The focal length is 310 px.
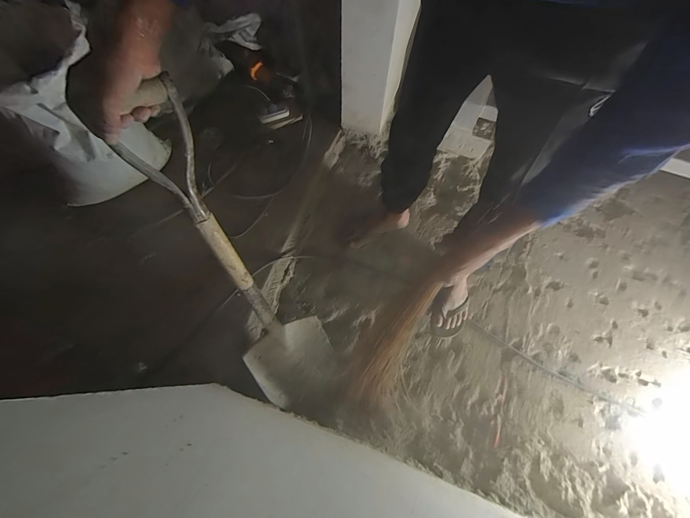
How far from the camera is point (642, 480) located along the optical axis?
861mm

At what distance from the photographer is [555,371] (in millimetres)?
953

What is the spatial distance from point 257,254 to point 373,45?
2.338 feet

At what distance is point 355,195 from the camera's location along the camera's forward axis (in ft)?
3.893

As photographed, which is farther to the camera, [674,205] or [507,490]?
[674,205]

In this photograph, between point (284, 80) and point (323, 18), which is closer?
point (323, 18)

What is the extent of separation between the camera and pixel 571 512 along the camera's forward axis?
826 millimetres

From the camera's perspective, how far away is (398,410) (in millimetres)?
905

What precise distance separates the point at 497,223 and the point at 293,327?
0.605m

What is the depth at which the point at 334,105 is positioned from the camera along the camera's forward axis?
1.214m

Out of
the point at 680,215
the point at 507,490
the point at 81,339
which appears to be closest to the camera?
the point at 507,490

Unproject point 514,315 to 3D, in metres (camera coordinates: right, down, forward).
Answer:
(0.562, 0.188, 1.010)

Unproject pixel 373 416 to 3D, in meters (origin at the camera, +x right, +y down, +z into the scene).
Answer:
(0.083, 0.455, 0.884)

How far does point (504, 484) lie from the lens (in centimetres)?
84.1

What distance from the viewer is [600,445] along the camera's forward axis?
89.0 centimetres

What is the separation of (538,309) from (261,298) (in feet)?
2.964

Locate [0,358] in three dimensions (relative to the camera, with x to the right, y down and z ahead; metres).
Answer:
(-0.870, 0.252, 0.770)

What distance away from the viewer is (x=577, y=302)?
104.3cm

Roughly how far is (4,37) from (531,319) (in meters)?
1.767

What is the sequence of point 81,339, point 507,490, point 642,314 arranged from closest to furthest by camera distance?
point 507,490
point 81,339
point 642,314

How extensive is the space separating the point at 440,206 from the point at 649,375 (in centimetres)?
83.9

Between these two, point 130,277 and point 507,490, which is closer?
point 507,490

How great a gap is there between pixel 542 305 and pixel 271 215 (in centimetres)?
97.9
